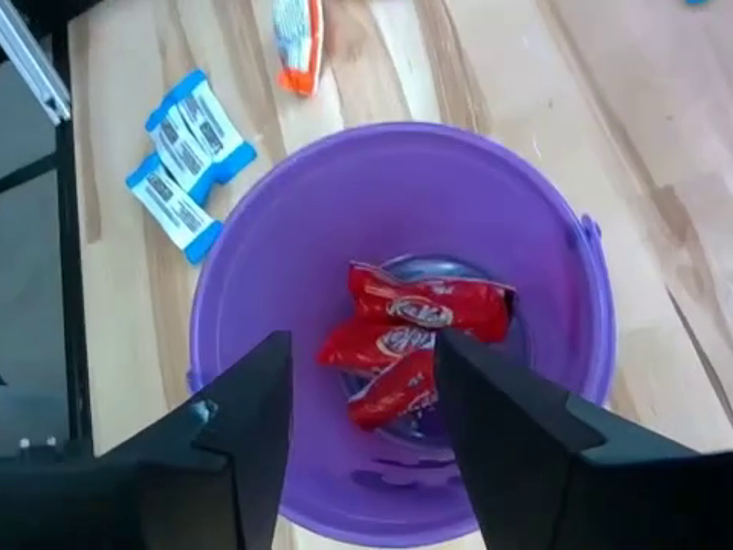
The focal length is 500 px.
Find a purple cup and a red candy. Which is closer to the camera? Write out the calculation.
Purple cup: pixel (396, 190), depth ≈ 21.3 cm
Red candy: pixel (466, 304), depth ≈ 24.5 cm
Depths: 21.3 < 24.5
Closer to the camera: purple cup
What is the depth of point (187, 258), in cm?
34.7
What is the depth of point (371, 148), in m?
0.19
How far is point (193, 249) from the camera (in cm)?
33.5
